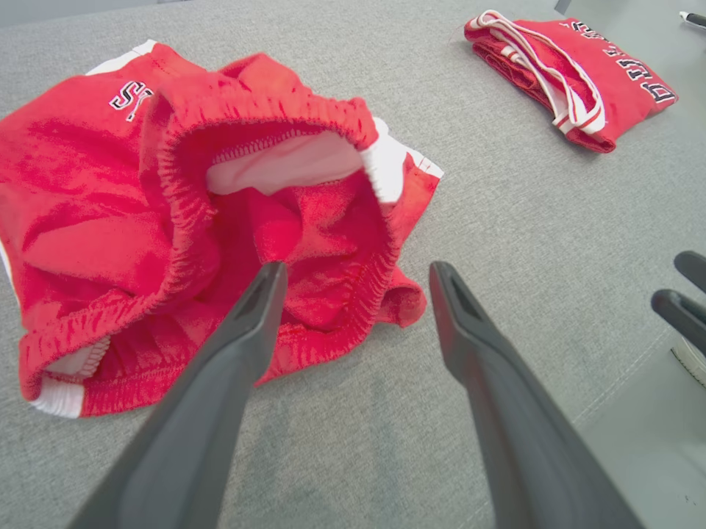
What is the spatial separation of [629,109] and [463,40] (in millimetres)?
176

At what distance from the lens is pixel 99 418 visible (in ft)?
0.517

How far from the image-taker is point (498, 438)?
2.47 inches

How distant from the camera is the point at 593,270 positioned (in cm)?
26.8

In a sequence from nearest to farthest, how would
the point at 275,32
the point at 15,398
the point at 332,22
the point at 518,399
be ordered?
the point at 518,399 → the point at 15,398 → the point at 275,32 → the point at 332,22

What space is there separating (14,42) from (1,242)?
207 mm

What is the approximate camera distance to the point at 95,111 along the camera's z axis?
7.38 inches

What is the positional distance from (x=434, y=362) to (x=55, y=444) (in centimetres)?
18.6

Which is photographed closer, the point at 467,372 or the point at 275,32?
the point at 467,372

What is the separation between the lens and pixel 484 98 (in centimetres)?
32.1

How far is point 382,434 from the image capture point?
0.188 metres

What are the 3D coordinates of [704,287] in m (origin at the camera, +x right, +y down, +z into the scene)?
(0.157, 0.010, 0.157)

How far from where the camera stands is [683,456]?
0.558 meters

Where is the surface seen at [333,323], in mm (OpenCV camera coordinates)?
(-8, 26, 159)

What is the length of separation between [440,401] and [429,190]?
129mm

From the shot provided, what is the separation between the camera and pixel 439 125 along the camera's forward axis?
289 mm

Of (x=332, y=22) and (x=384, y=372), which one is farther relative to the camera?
(x=332, y=22)

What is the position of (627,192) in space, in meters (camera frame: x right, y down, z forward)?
(0.241, -0.064, 0.312)

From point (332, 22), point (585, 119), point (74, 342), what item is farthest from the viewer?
point (332, 22)

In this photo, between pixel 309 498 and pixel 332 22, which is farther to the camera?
pixel 332 22

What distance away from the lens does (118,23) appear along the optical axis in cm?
29.2

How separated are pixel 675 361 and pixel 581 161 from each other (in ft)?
1.808

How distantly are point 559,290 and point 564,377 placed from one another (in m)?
0.058
